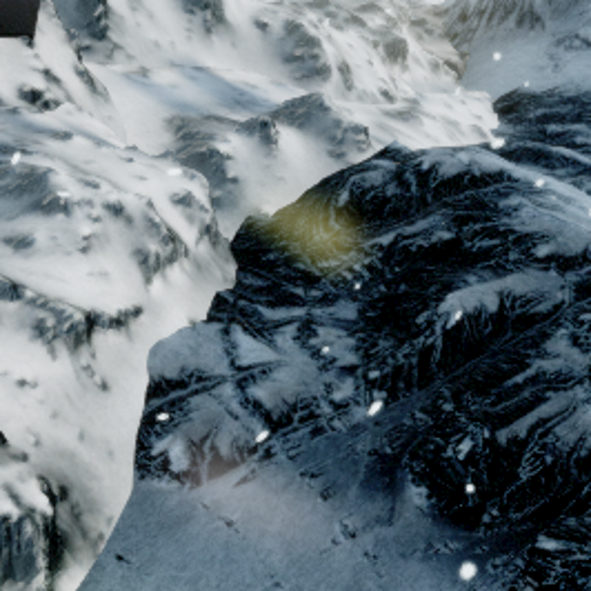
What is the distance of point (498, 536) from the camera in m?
4.12

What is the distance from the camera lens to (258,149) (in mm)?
7765

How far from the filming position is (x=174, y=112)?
8066 mm

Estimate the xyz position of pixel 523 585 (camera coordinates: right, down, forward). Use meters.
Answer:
(1.27, 1.63, 3.89)

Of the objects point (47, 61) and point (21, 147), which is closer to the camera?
point (21, 147)

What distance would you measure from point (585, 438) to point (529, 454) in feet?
1.37

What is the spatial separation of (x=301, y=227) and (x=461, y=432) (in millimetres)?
2936

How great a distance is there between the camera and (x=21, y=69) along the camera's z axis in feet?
22.3

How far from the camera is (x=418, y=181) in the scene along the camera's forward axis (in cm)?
693

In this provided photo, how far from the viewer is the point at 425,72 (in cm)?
1637

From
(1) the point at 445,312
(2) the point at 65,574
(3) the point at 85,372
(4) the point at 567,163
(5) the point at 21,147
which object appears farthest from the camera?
(4) the point at 567,163

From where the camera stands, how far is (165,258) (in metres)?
5.29

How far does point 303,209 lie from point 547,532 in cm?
399

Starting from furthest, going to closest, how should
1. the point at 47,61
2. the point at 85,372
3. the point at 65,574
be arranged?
the point at 47,61, the point at 85,372, the point at 65,574

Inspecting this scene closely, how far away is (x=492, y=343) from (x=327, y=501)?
1873mm

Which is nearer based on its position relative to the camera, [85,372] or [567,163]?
[85,372]

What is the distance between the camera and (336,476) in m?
4.33

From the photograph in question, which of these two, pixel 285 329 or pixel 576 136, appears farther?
pixel 576 136

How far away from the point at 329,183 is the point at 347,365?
2866 mm

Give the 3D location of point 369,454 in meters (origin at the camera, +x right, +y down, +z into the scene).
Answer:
(0.47, 1.02, 4.46)

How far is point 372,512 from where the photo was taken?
13.7 ft

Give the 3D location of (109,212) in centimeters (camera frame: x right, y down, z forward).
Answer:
(-132, -57, 505)

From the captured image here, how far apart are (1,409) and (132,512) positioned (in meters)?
0.93
